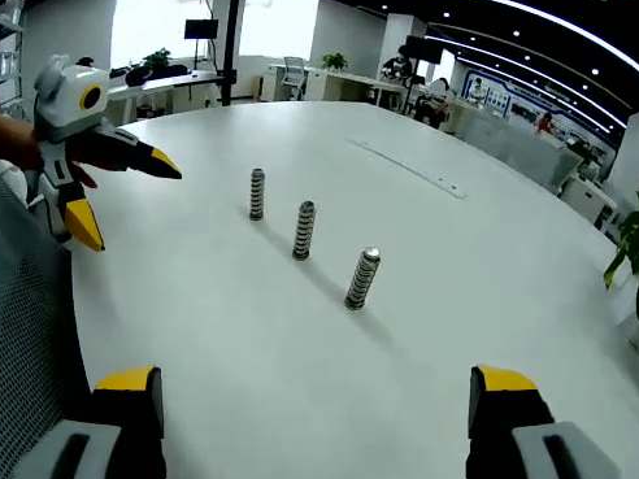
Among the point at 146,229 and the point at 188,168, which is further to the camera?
the point at 188,168

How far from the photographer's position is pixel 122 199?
0.301 metres

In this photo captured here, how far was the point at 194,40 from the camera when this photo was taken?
3.094m

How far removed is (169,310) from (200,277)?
45 mm

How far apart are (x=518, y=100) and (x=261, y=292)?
24.311ft

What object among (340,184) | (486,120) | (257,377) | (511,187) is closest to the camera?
(257,377)

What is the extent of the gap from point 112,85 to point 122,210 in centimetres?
267.0

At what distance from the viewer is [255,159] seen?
1.467 feet

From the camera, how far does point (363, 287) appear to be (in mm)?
214

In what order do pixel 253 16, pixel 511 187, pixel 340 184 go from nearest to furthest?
pixel 340 184
pixel 511 187
pixel 253 16

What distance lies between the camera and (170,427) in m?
0.120

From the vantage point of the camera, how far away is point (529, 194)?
62.1 centimetres

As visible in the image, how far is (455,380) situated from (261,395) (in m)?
0.146

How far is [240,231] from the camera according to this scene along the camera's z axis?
28.5cm

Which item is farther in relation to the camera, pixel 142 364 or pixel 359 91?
pixel 359 91

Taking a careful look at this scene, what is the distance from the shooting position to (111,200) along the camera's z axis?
29.5cm

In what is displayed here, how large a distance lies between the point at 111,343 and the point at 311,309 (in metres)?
0.167

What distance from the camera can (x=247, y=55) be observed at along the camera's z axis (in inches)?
149.51

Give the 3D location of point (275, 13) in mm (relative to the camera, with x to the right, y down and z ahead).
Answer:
(-749, -3951, 3529)

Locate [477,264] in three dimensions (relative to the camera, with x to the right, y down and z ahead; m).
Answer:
(0.198, 0.030, 0.303)

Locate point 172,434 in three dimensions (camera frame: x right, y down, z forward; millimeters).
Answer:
(-90, 119, 117)

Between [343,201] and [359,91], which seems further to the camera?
[359,91]

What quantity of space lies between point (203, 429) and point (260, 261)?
0.159 metres
